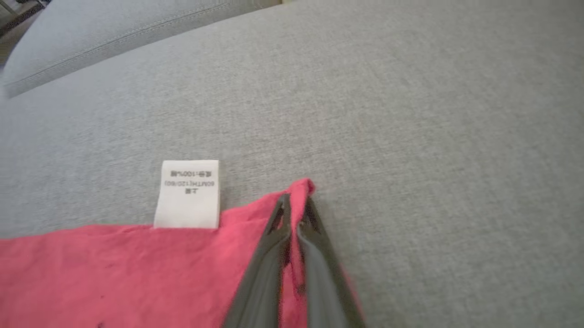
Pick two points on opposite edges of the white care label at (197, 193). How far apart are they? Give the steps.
Actual size ≈ 3.0 cm
Edges: (159, 193), (219, 194)
Apparent size = √((219 - 159)² + (194 - 193)²) = 60 px
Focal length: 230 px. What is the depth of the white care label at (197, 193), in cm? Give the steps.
Depth = focal length · actual size / apparent size = 230 · 3.0 / 60 = 11.5 cm
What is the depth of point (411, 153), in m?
0.12
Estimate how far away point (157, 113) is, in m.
0.16
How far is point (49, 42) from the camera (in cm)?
38.1
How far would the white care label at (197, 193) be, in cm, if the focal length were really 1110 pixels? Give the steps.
Depth = focal length · actual size / apparent size = 1110 · 3.0 / 60 = 55.5 cm
